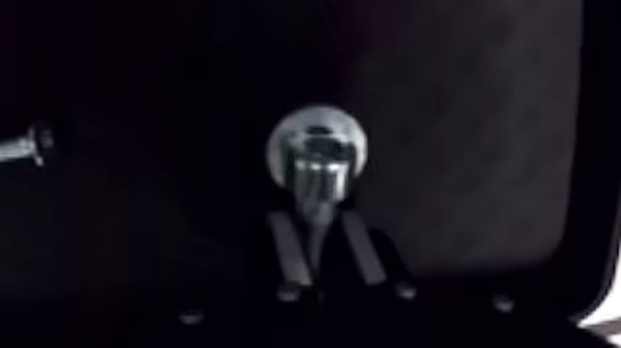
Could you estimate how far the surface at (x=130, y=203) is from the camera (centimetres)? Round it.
Close to 17 cm.
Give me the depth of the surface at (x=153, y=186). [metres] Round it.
Looks like 0.17 m.
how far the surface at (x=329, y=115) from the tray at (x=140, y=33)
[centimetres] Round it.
Around 5 cm.
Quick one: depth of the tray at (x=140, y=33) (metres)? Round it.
I'd say 0.15 m.
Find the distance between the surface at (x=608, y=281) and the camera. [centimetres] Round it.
Estimated at 19 cm.
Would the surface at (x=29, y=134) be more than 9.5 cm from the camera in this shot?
Yes
